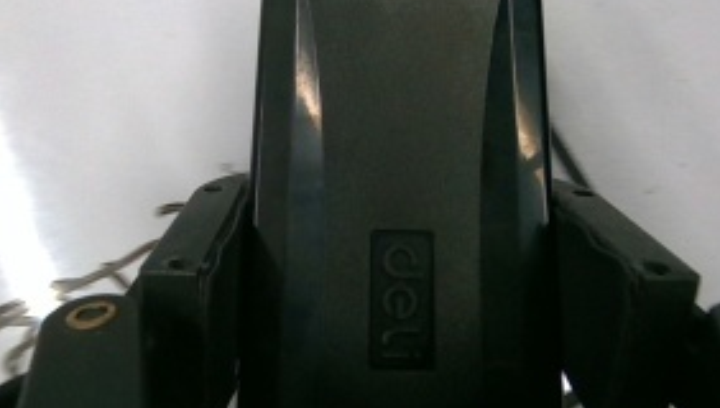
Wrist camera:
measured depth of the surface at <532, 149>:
8.2 centimeters.
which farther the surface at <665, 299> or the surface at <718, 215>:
The surface at <718, 215>.
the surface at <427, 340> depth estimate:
7.6 centimeters.
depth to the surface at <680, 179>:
13.3 centimeters.
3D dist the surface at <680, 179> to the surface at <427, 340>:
9.1 centimeters.
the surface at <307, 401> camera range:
7.5 centimeters.
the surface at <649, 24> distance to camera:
13.9 centimeters.
